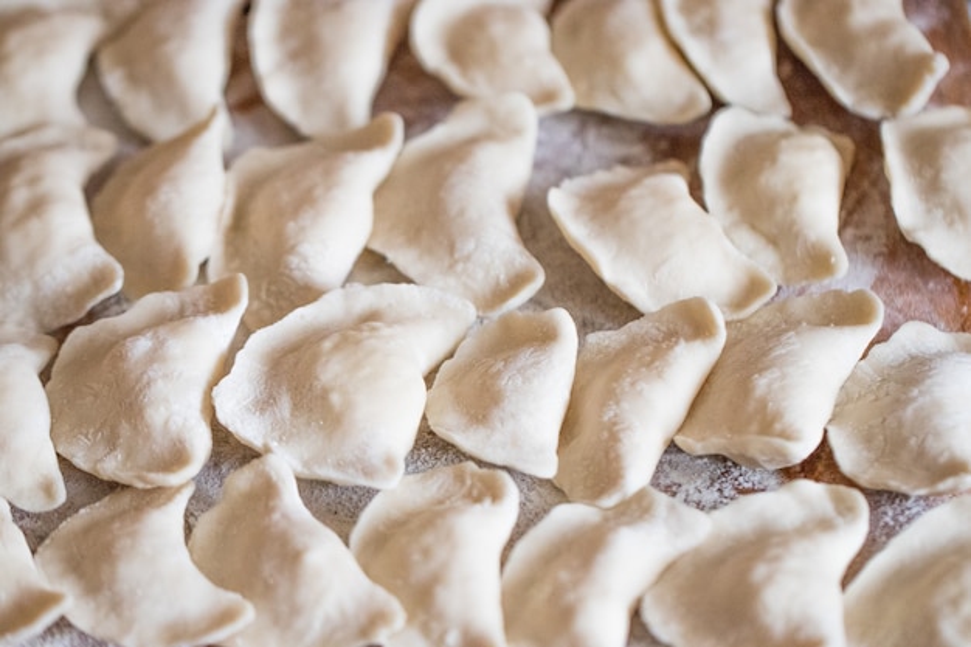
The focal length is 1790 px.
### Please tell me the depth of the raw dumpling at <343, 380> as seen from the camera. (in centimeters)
Around 50.1 centimeters.

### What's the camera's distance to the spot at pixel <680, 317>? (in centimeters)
Around 51.5 centimeters.

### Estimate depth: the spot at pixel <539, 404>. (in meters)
Roughly 0.500 meters from the viewpoint.

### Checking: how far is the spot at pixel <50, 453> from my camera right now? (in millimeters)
About 502 millimeters from the camera.

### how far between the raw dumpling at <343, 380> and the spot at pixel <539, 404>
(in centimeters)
It comes to 5.5 centimeters.

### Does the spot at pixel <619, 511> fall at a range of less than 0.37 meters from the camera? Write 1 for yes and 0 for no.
0

